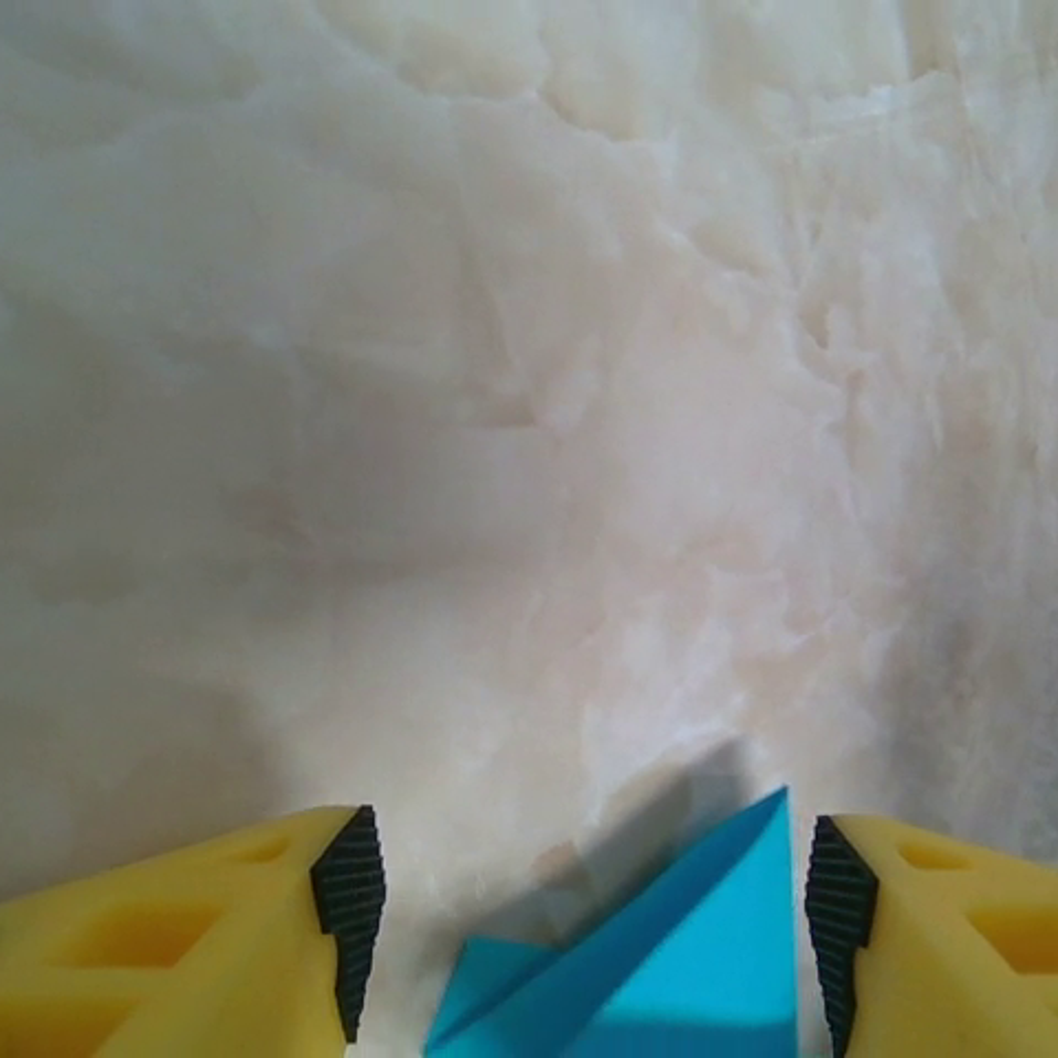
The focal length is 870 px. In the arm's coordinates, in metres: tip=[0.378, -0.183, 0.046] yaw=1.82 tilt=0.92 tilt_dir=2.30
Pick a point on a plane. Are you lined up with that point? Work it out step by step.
Plane: at (649, 970)
Spot straight below the gripper: (422, 786)
Error right in the image ≈ 0.031 m
Error up in the image ≈ -0.034 m
Image right, in the arm's axes = (cos(yaw), sin(yaw)) = (cos(1.82), sin(1.82)) = (-0.247, 0.969)
Image up, in the arm's axes = (-sin(yaw), cos(yaw)) = (-0.969, -0.247)
Move = error right * image right + error up * image up = 0.031 * (-0.247, 0.969) + (-0.034) * (-0.969, -0.247) = (0.025, 0.038) m
Goal = tip + move = (0.378, -0.183) + (0.025, 0.038) = (0.403, -0.145) m
Length of the move = sqrt(0.025^2 + 0.038^2) = 0.045 m
Lined up (within 0.02 m)? 0.045 >= 0.02, so no
